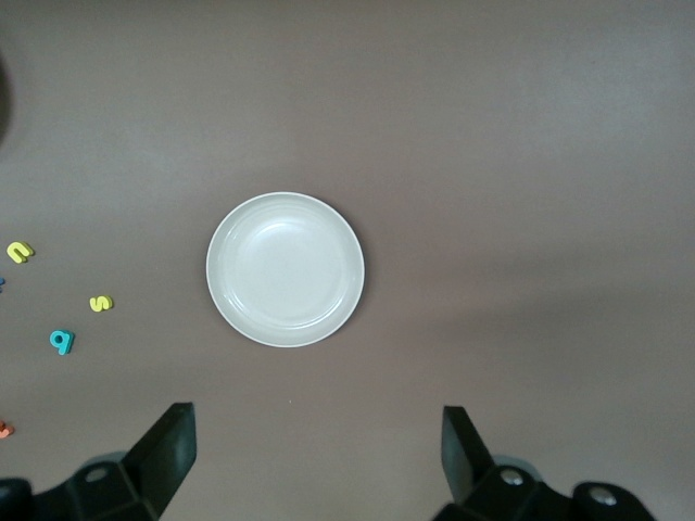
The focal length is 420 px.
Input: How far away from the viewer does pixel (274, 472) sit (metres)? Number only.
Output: 0.603
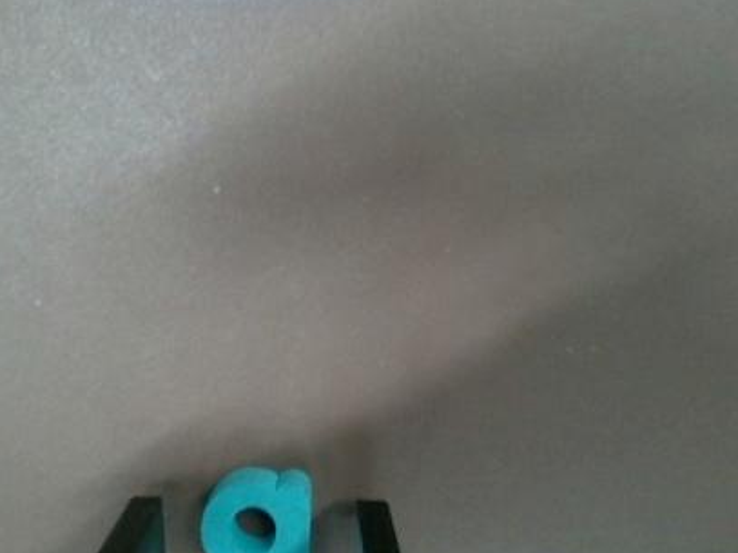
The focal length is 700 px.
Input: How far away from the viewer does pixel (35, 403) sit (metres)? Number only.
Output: 0.154
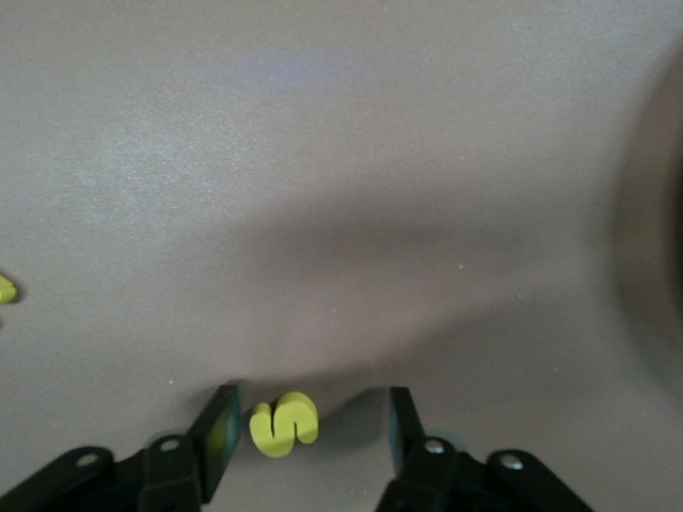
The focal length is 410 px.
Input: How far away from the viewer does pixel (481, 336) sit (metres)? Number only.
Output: 0.162
